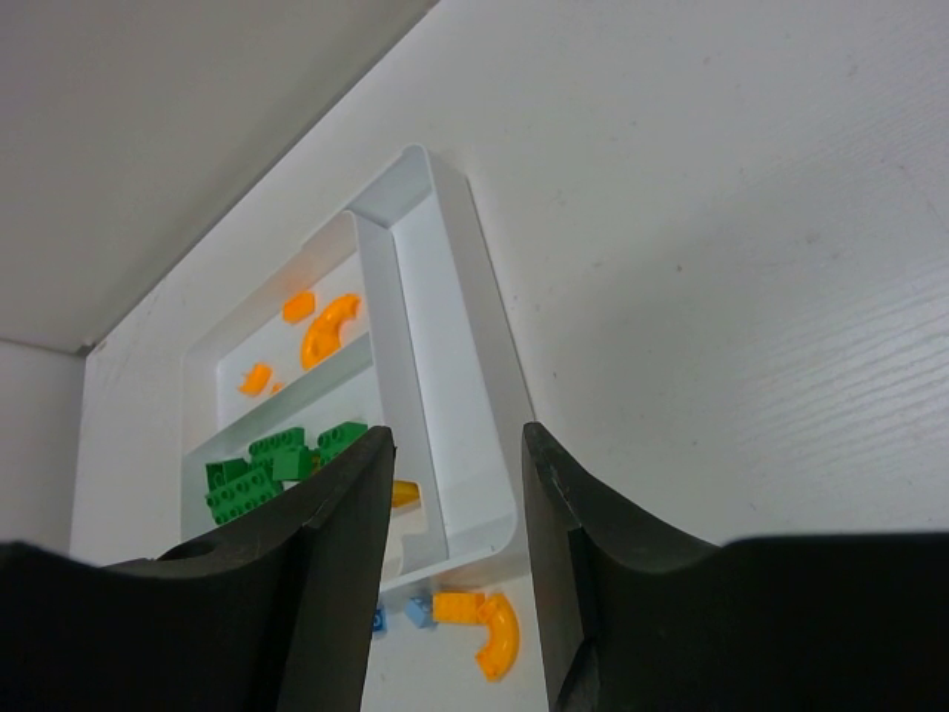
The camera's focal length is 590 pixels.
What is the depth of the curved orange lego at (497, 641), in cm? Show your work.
True span ~ 4.4 cm
Endpoints: (496, 680), (499, 594)
Span in the image = sqrt((499 - 496)**2 + (680 - 594)**2) = 86 px
Distance = focal length * true span / span in the image = 590 * 4.4 / 86 = 30.2 cm
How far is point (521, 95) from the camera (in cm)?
39.3
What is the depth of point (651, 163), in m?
0.32
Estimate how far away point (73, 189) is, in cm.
60.7
